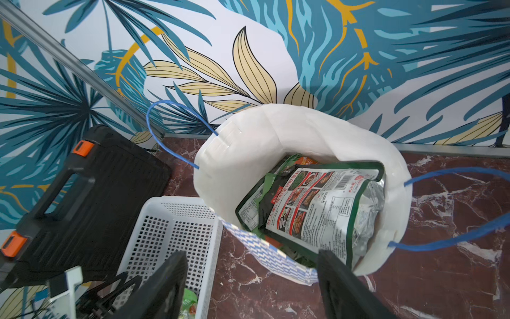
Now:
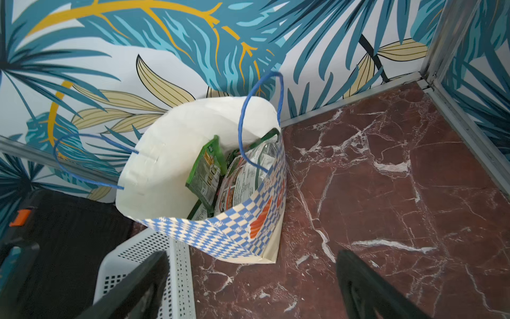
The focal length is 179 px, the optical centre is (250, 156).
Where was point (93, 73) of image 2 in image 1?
[188, 29]
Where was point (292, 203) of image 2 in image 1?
hidden
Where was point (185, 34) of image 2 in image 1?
[308, 23]
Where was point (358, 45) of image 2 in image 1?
[498, 100]
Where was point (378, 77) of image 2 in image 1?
[492, 139]
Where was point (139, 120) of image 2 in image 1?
[209, 88]
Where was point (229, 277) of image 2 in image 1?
[258, 277]
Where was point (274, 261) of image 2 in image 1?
[309, 285]
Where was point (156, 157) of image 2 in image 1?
[229, 143]
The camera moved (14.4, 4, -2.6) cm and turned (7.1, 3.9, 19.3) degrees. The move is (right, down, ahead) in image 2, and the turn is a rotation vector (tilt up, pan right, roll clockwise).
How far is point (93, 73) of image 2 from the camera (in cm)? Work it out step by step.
Same point in image 1: (188, 29)
Lens distortion: small, but non-square pixels can throw off triangulation
Depth by eye ≈ 42.4 cm
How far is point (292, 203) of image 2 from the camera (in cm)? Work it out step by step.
Same point in image 1: hidden, so can't triangulate
Depth by eye ≈ 45.5 cm
